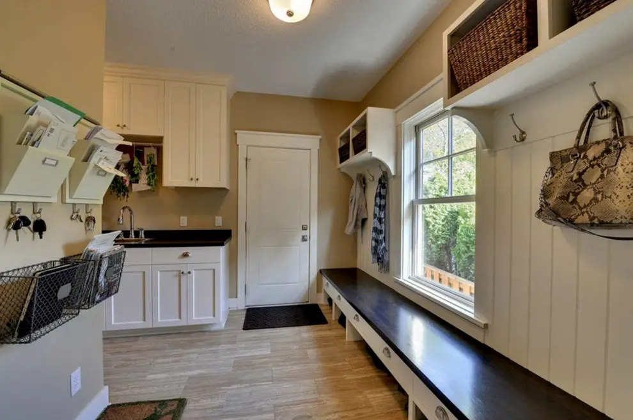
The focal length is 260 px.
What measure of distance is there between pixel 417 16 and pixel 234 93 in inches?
85.6

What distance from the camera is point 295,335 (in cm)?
258

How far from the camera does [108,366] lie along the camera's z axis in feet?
6.80

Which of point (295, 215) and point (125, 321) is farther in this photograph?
point (295, 215)

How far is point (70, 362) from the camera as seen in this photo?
135 centimetres

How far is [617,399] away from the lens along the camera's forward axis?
0.91 m

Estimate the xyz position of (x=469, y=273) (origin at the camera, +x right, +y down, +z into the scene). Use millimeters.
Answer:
(1006, 420, 1726)

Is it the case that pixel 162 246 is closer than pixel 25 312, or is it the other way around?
pixel 25 312

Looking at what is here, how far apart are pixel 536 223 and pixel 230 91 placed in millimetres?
3106

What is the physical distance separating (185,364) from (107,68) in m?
2.91

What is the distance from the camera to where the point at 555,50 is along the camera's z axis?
2.86 ft

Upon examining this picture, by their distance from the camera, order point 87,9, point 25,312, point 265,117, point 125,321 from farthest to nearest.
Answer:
point 265,117, point 125,321, point 87,9, point 25,312

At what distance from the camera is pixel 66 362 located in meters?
1.33

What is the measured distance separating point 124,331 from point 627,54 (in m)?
3.77

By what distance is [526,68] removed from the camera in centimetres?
99

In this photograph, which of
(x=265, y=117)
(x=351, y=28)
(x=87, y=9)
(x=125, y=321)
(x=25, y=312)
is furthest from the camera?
(x=265, y=117)

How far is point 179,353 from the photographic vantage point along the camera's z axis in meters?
2.26

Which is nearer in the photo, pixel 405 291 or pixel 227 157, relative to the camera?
pixel 405 291

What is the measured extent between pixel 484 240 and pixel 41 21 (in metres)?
2.40

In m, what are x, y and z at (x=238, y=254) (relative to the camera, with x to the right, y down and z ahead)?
(-0.95, 0.55, 3.21)

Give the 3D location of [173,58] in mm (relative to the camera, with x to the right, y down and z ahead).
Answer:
(-1374, -1457, 2525)

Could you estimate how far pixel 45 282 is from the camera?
1.02 m

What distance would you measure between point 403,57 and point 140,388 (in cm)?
339
